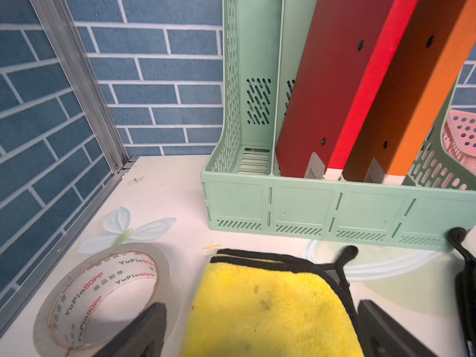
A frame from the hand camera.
Prompt: how far left-right is the tape roll @ (100, 296) relative to the hand
Response: left by 0.164 m

Prompt: Is the green file rack @ (353, 210) within a radius of 0.3 m around the gripper fingertips?
Response: yes

Prompt: Can you tell how far the tape roll @ (100, 296) is from the camera?
Response: 0.200 m

